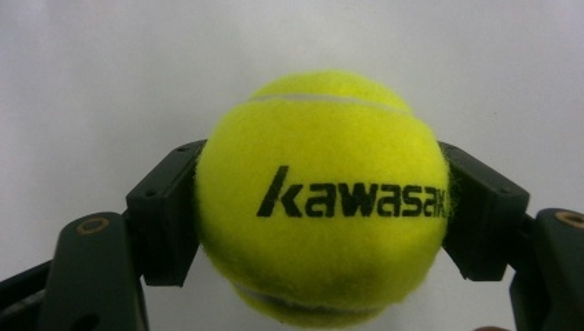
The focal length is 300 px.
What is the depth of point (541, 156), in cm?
12.1
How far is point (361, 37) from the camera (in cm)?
11.7
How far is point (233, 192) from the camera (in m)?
0.07
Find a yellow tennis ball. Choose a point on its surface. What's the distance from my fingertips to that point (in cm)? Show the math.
Where the fingertips would meet: at (315, 182), depth ≈ 11.2 cm
Yellow tennis ball: at (321, 178), depth ≈ 6.2 cm
Ahead = object depth − fingertip depth = 6.2 − 11.2 = -5.0 cm
Right of the fingertips ≈ -0.3 cm
Down from the fingertips ≈ -0.4 cm
Total distance = √(ahead² + right² + down²) = √((-5.0)² + (-0.3)² + (-0.4)²) = 5.0 cm
